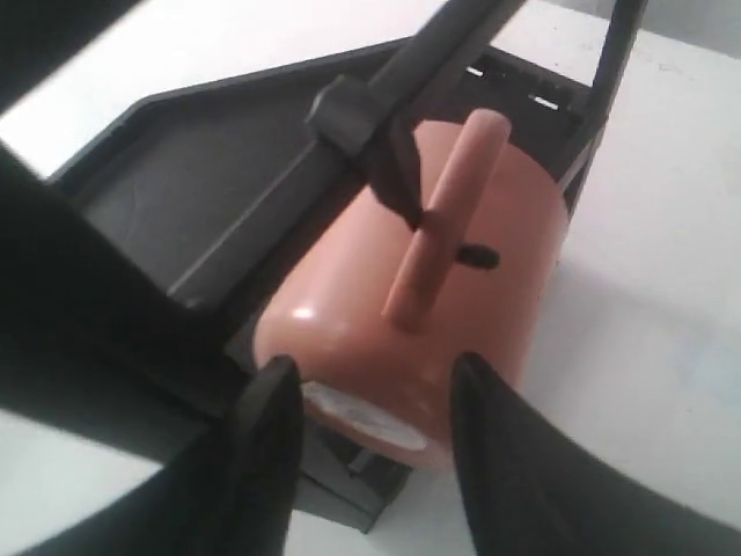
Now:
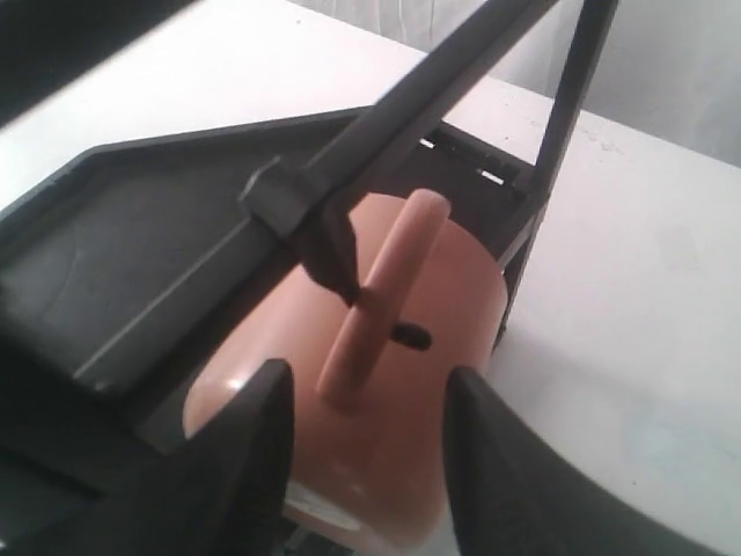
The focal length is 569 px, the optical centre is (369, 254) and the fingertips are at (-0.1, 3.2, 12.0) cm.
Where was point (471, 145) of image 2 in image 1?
[523, 70]
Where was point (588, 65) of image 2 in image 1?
out of view
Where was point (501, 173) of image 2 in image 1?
[555, 98]
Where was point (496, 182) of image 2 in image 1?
[550, 107]
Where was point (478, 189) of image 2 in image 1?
[533, 115]
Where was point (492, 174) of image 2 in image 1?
[545, 99]
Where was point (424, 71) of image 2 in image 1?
out of view
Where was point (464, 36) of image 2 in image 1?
out of view
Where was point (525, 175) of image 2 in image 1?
[581, 98]
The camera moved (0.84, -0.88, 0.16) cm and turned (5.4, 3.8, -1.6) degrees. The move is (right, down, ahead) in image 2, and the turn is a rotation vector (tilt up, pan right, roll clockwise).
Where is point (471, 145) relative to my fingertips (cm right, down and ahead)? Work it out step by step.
Match in image 1: (523, 70)
Lens distortion: small, but the point shifts too little to triangulate reliably
Depth by eye ~ 32.0 cm
Right of the camera = (x - centre x) * depth / focal length = (471 - 369) * 32.0 / 569 = 5.7 cm
Down from the camera = (y - centre y) * depth / focal length = (145 - 254) * 32.0 / 569 = -6.1 cm
From the fingertips = (right, down, depth) - fingertips = (5.7, -6.1, 32.0) - (-0.1, 3.2, 12.0) = (5.8, -9.3, 20.0) cm
Would closing now pinch that exact spot? no
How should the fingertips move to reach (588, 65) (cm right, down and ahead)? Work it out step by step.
Match in image 1: out of view, so can't triangulate
Depth by eye ~ 24.4 cm
Right of the camera = (x - centre x) * depth / focal length = (588 - 369) * 24.4 / 569 = 9.4 cm
Down from the camera = (y - centre y) * depth / focal length = (65 - 254) * 24.4 / 569 = -8.1 cm
From the fingertips = (right, down, depth) - fingertips = (9.4, -8.1, 24.4) - (-0.1, 3.2, 12.0) = (9.5, -11.3, 12.4) cm
Would closing now pinch that exact spot? no
